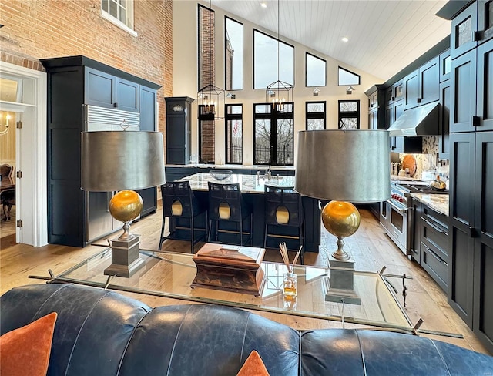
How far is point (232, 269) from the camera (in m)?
1.532
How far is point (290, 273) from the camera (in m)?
1.555
